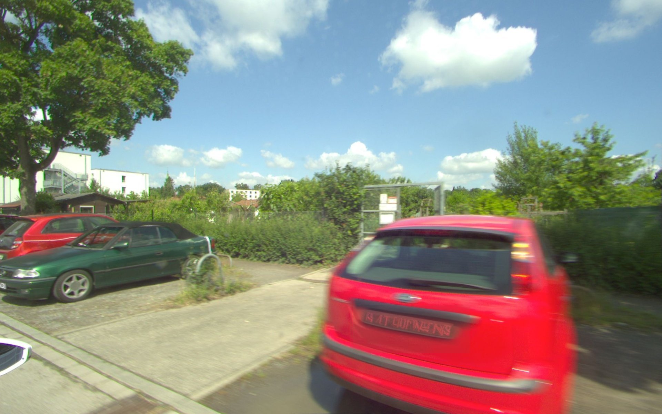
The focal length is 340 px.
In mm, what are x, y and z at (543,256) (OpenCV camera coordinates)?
(1423, 277, 2271)

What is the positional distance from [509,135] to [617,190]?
17.4 m

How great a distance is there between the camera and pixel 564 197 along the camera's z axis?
11.2 m

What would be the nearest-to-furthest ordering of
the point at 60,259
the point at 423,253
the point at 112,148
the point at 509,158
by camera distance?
the point at 423,253
the point at 60,259
the point at 112,148
the point at 509,158

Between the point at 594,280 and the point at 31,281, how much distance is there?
9.88m

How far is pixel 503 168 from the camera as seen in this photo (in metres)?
25.3

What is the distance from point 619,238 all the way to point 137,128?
36.6 feet

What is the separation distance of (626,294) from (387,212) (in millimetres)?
6193

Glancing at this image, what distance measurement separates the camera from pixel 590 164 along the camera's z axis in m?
11.2

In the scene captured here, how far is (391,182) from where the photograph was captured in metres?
18.2

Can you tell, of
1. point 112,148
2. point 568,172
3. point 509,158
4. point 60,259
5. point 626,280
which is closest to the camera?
point 60,259

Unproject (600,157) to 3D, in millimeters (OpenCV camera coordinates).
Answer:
(8966, -1790, 11273)

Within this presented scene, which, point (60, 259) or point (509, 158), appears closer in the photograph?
point (60, 259)

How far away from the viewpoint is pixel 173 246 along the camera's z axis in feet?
25.2

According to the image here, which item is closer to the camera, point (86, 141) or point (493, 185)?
point (86, 141)

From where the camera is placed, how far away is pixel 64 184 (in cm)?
5712

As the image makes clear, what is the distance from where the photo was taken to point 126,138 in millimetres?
8835

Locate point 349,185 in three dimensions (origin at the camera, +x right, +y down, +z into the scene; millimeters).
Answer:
(649, -947, 11994)

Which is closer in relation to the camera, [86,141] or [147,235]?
[147,235]

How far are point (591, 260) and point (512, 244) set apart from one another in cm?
557

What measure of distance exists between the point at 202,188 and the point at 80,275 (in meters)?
18.9

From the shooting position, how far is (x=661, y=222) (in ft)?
22.1

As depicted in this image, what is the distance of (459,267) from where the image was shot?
3.68m
